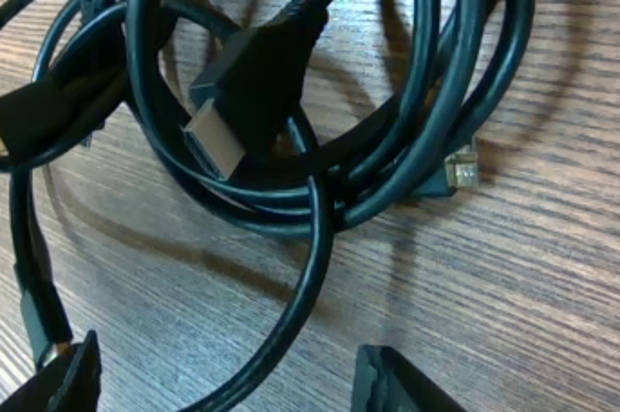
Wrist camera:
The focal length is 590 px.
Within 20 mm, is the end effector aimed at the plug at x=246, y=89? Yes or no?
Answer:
no
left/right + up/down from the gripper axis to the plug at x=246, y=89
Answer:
2 mm right; 33 mm up
